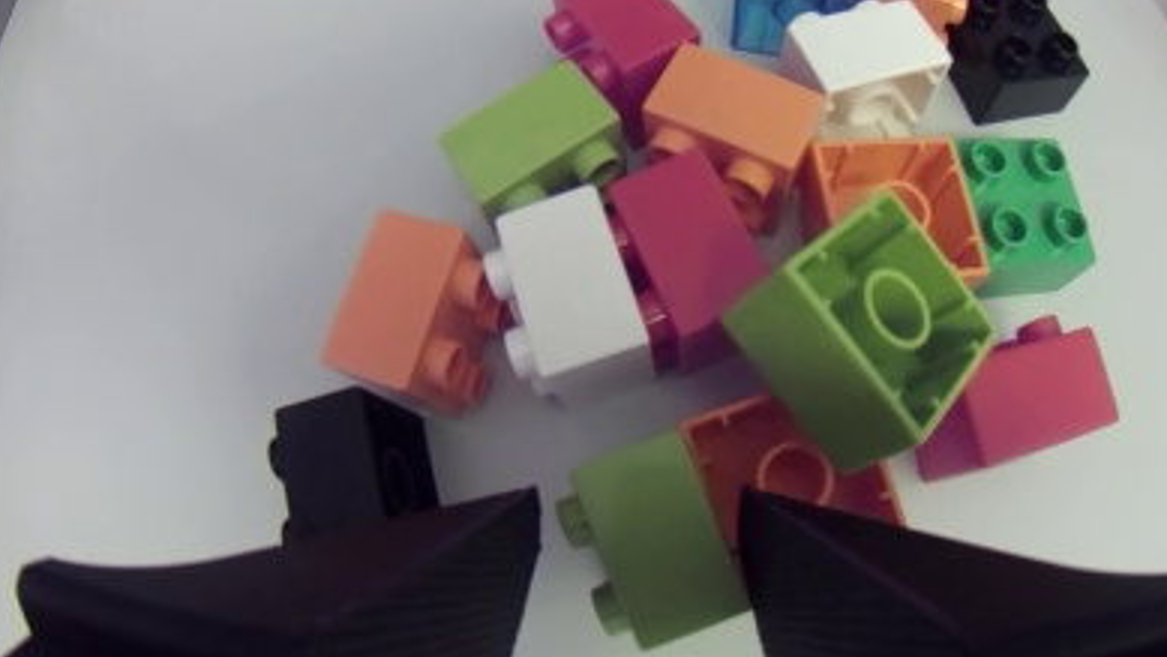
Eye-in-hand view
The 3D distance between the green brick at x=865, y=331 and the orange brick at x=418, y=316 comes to 7.5 cm.
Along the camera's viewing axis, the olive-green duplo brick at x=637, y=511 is 10.5 cm out.
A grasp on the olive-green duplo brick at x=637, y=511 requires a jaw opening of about 1.9 cm.
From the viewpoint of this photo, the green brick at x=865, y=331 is 9.7 cm away.
